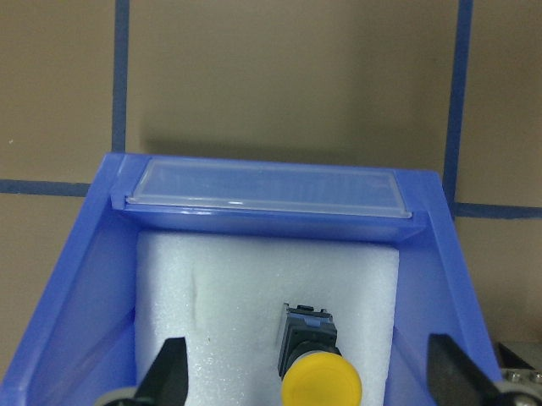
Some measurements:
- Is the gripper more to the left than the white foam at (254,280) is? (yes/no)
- No
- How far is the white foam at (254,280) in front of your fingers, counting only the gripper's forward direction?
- About 3.9 in, forward only.
